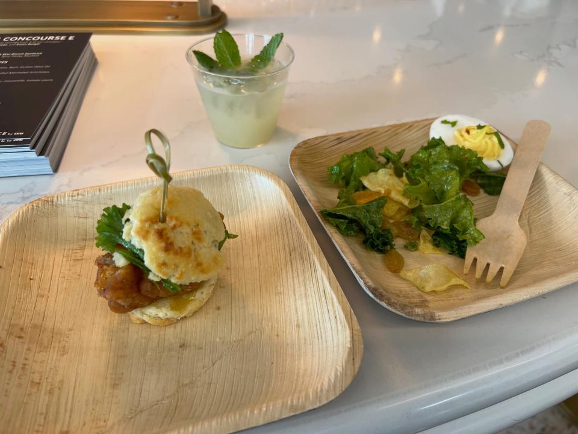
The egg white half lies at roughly 46 centimetres from the camera.
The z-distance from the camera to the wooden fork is 40 centimetres.
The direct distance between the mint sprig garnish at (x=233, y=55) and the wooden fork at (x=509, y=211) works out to 22 centimetres.
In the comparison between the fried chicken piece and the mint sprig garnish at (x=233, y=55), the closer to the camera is the fried chicken piece.
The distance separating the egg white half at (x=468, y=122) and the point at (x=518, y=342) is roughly 20 centimetres.
